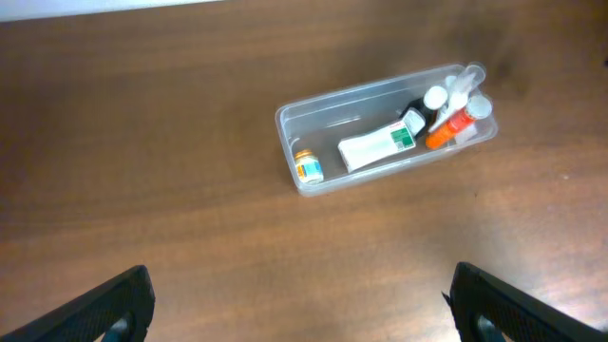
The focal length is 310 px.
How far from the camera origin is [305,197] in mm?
513

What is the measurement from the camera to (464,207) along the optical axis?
525mm

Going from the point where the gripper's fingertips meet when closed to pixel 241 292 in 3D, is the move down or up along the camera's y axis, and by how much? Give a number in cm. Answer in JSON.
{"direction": "down", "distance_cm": 14.7}

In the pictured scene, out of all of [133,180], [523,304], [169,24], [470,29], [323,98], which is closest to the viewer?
[523,304]

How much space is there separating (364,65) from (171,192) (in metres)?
0.422

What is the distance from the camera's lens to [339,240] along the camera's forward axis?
1.625ft

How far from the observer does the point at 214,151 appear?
0.526 metres

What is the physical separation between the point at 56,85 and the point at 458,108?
684 millimetres

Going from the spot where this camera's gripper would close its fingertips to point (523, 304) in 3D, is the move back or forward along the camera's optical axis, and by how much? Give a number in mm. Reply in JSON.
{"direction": "back", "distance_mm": 28}

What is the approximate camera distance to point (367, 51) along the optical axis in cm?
60.8

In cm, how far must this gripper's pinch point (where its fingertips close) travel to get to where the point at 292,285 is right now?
40.1

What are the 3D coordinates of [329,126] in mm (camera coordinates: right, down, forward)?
(43, -80, 553)

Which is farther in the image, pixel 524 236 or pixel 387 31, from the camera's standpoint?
pixel 387 31

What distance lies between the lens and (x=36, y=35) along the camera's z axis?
572mm

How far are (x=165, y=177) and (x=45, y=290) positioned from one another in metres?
0.230

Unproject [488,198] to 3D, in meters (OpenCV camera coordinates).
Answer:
(0.319, 0.046, 0.533)

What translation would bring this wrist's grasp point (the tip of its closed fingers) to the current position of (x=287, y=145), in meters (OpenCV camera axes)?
(-0.024, -0.070, 0.338)

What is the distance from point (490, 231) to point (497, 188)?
0.079 m

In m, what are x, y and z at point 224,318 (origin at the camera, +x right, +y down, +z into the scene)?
(-0.118, 0.216, 0.450)

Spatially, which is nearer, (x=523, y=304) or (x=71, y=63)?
(x=523, y=304)

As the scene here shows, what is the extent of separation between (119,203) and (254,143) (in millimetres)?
235

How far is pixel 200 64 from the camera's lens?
1.892ft

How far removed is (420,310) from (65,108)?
2.232 ft

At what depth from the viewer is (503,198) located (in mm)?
534

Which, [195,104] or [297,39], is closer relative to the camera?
[195,104]

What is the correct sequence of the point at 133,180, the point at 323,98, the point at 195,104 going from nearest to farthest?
1. the point at 323,98
2. the point at 133,180
3. the point at 195,104

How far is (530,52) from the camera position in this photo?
634mm
